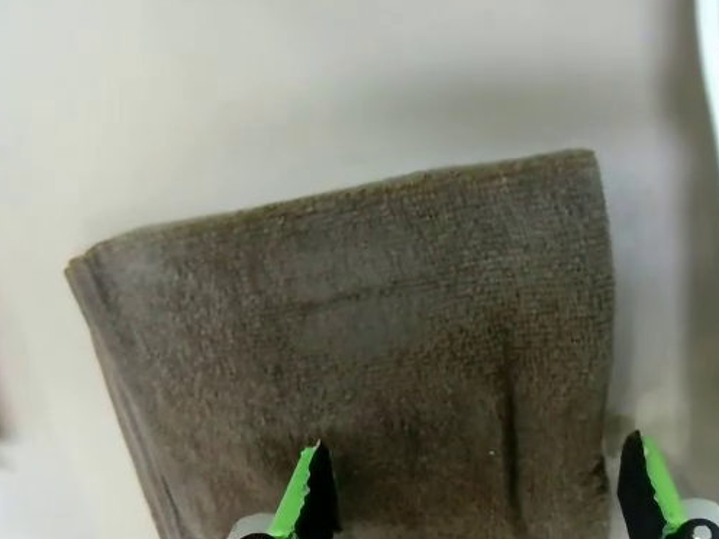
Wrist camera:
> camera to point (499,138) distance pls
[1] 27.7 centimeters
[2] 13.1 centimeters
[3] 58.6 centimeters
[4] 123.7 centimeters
[2]
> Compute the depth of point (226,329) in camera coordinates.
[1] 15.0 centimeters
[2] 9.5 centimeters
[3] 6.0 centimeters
[1]
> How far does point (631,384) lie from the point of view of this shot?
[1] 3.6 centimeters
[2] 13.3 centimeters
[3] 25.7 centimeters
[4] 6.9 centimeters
[2]
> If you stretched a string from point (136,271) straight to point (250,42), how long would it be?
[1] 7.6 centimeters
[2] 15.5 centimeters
[1]
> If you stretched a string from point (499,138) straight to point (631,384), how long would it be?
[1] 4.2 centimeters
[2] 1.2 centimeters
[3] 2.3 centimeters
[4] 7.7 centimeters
[4]
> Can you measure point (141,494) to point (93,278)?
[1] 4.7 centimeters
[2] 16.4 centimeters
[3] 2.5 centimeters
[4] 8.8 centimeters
[4]
